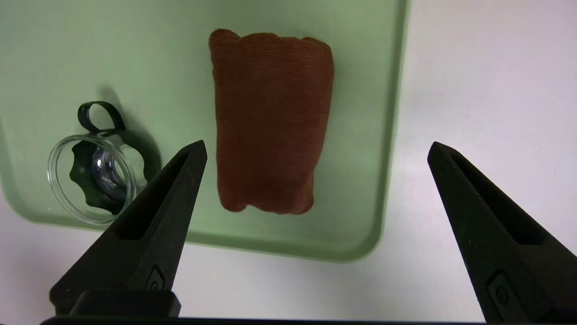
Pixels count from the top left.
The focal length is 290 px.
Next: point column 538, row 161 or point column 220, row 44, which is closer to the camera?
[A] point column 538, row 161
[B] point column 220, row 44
[B] point column 220, row 44
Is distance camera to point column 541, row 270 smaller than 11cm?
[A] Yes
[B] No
[A] Yes
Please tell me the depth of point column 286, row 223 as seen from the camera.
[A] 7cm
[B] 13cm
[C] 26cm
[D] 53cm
[C] 26cm
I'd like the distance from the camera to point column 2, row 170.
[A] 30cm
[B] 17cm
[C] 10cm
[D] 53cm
[A] 30cm
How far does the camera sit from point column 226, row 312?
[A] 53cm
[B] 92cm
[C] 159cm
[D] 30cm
[D] 30cm
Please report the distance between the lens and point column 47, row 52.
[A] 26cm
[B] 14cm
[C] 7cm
[A] 26cm
